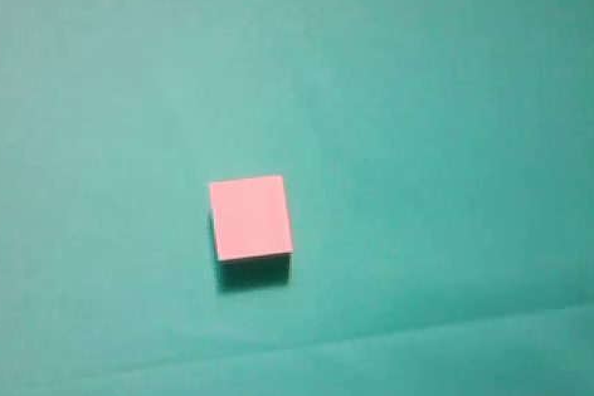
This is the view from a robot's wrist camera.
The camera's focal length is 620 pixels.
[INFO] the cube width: 3.0 cm
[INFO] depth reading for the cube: 23.9 cm
